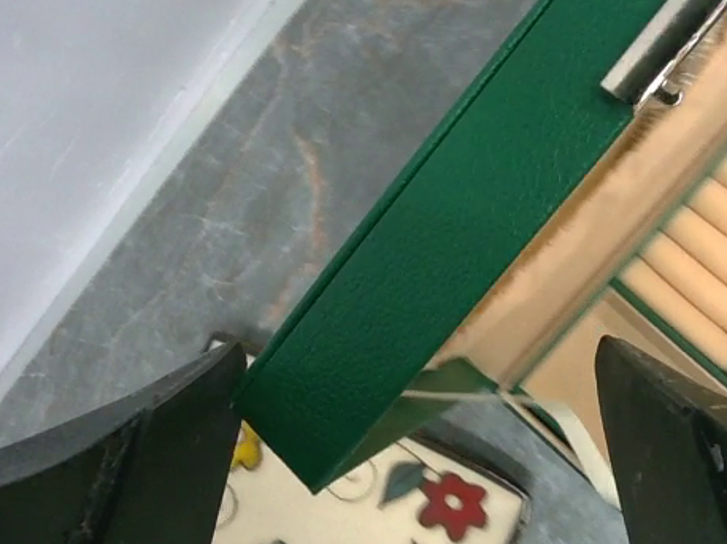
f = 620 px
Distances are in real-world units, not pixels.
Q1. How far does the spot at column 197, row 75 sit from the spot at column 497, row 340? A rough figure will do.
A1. ~0.26 m.

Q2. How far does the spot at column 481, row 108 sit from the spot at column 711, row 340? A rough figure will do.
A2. ~0.19 m.

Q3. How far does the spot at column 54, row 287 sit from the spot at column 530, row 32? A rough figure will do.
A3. ~0.42 m.

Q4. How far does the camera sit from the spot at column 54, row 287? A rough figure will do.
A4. ~0.45 m.

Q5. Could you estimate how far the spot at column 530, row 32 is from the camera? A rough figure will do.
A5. ~0.12 m.

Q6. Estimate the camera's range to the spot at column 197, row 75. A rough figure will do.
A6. ~0.41 m.

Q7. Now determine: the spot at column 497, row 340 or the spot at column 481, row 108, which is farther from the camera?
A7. The spot at column 497, row 340.

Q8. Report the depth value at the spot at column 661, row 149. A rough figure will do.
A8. ~0.26 m.

